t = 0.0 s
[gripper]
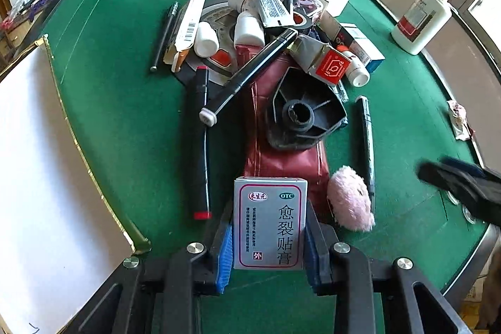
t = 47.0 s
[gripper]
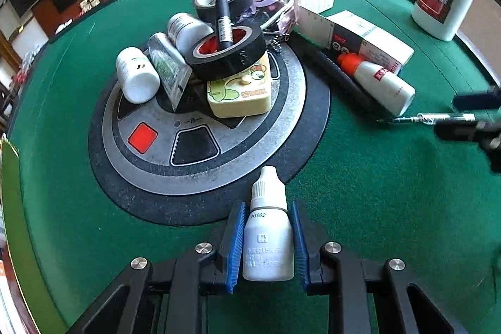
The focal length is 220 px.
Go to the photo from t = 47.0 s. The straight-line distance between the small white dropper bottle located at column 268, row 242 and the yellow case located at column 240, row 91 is 10.1 cm.
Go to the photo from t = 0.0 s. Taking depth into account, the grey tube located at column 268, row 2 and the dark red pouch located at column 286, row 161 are 18.6 cm apart.
